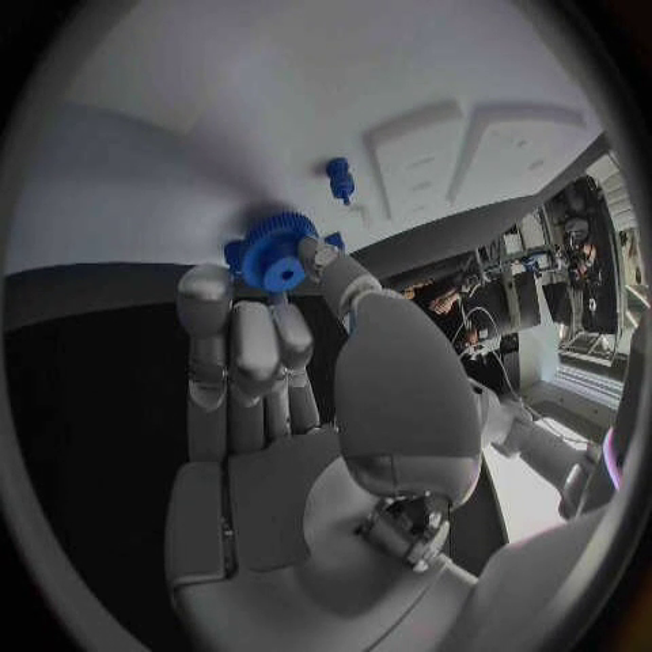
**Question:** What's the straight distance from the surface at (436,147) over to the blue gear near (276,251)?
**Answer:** 0.113 m

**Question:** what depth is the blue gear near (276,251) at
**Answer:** 0.116 m

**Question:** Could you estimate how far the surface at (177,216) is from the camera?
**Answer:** 0.080 m

